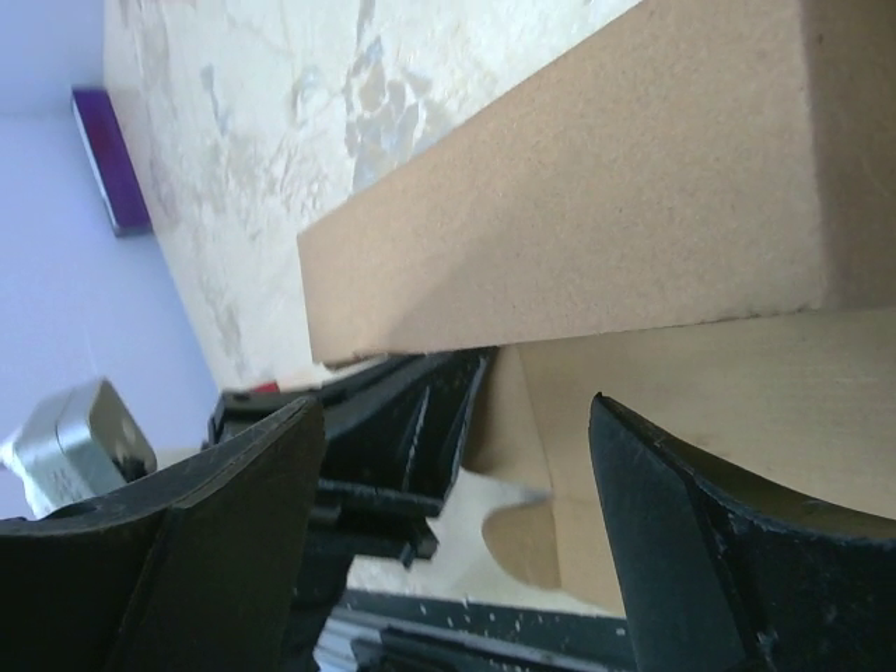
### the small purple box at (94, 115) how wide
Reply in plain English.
Something like 0.044 meters.

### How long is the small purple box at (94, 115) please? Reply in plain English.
0.193 meters or so.

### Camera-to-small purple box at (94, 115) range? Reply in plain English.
It's roughly 0.705 meters from the lens.

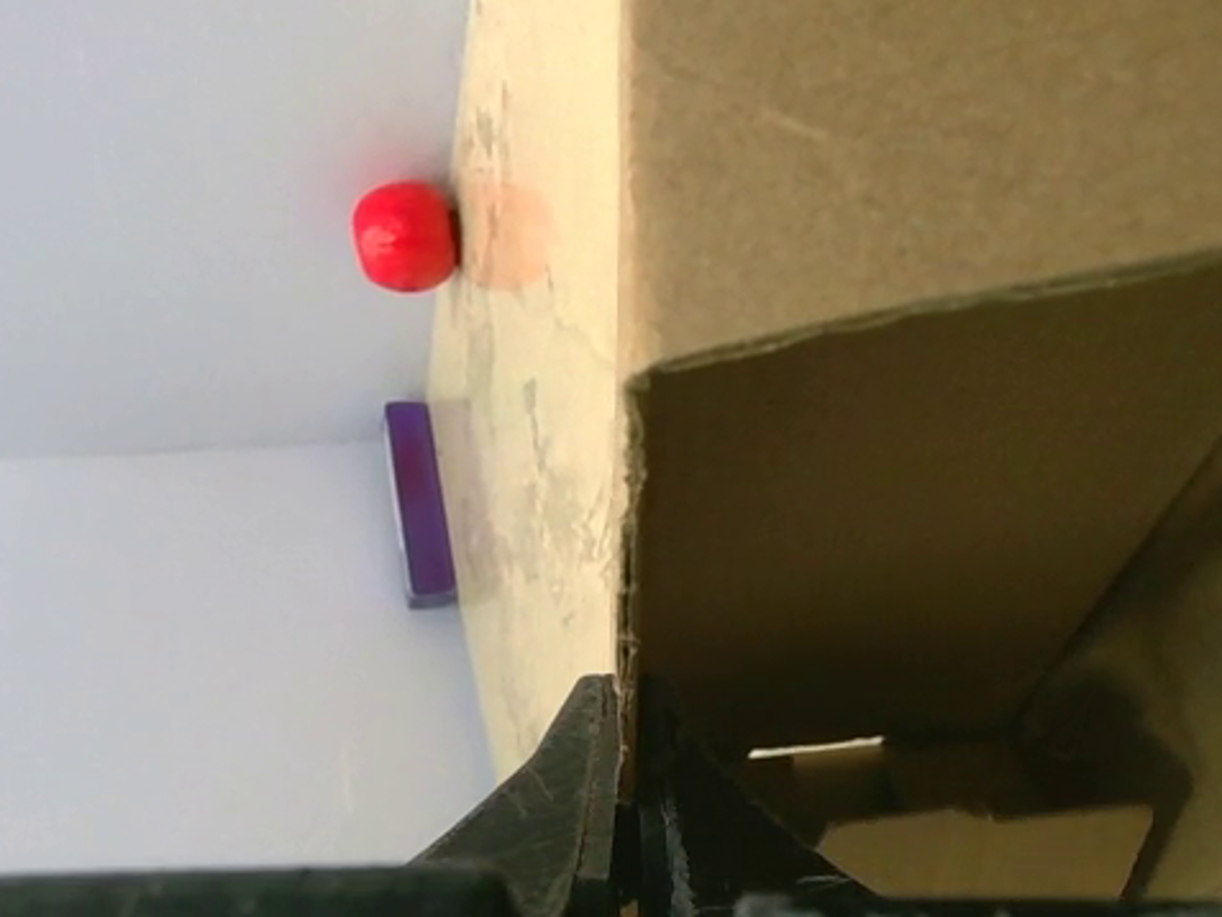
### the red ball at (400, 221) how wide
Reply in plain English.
Something like 0.069 meters.

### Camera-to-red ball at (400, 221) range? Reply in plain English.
It's roughly 0.692 meters from the lens.

